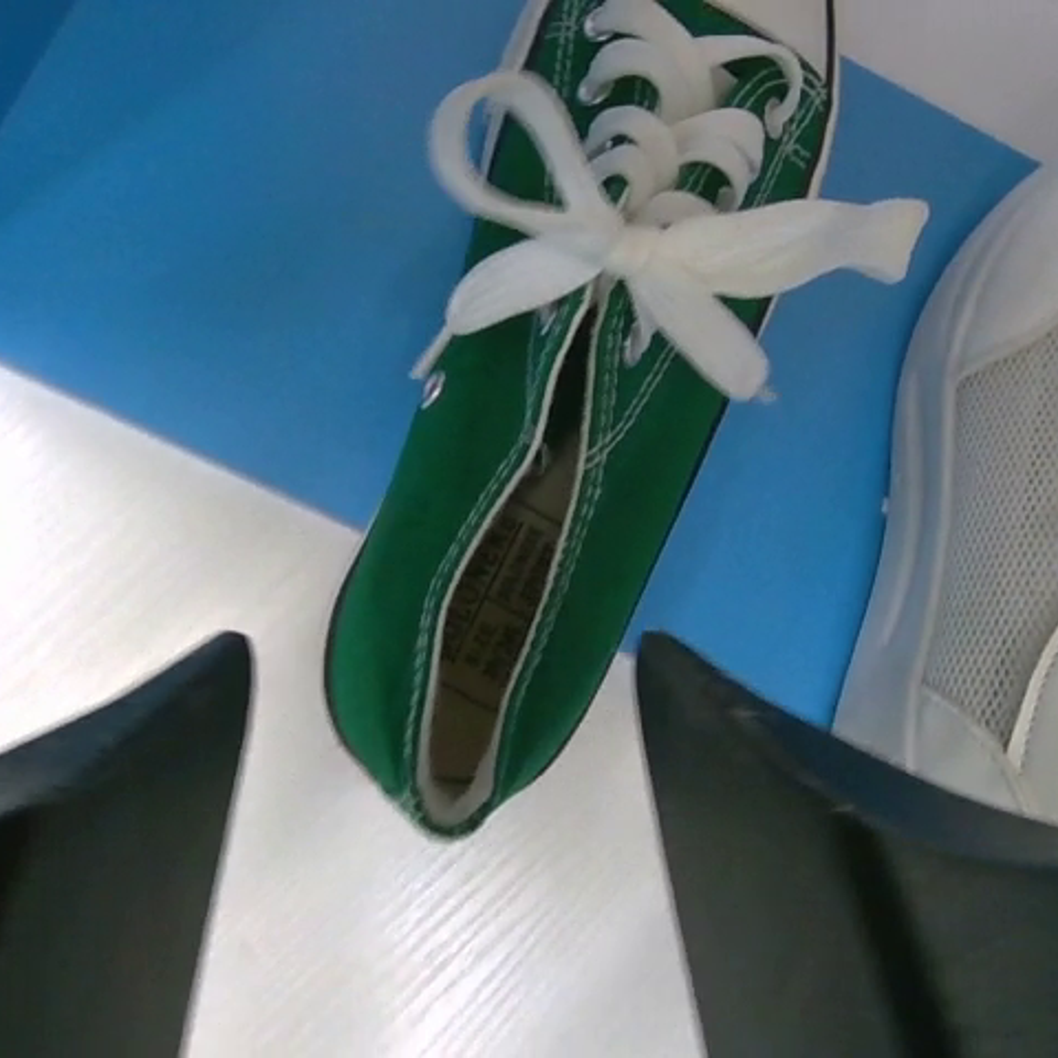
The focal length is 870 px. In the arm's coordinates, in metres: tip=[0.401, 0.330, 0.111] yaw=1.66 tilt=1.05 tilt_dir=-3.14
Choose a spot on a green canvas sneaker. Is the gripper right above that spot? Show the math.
Green canvas sneaker: at (497, 666)
Where the gripper would land: (430, 656)
Gap right in the image ≈ 0.014 m
Gap up in the image ≈ -0.001 m
Image right, in the arm's axes = (cos(yaw), sin(yaw)) = (cos(1.66), sin(1.66)) = (-0.089, 0.996)
Image up, in the arm's axes = (-sin(yaw), cos(yaw)) = (-0.996, -0.089)
Move = gap right * image right + gap up * image up = 0.014 * (-0.089, 0.996) + (-0.001) * (-0.996, -0.089) = (0.000, 0.014) m
Goal = tip + move = (0.401, 0.330) + (0.000, 0.014) = (0.401, 0.344) m
Distance to move = sqrt(0.000^2 + 0.014^2) = 0.014 m
Lined up (within 0.02 m)? 0.014 < 0.02, so yes
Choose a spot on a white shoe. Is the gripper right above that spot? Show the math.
White shoe: at (1010, 666)
Where the gripper would land: (430, 656)
Gap right in the image ≈ 0.132 m
Gap up in the image ≈ -0.001 m
Image right, in the arm's axes = (cos(yaw), sin(yaw)) = (cos(1.66), sin(1.66)) = (-0.089, 0.996)
Image up, in the arm's axes = (-sin(yaw), cos(yaw)) = (-0.996, -0.089)
Move = gap right * image right + gap up * image up = 0.132 * (-0.089, 0.996) + (-0.001) * (-0.996, -0.089) = (-0.011, 0.132) m
Goal = tip + move = (0.401, 0.330) + (-0.011, 0.132) = (0.390, 0.462) m
Distance to move = sqrt((-0.011)^2 + 0.132^2) = 0.132 m
Lined up (within 0.02 m)? 0.132 >= 0.02, so no
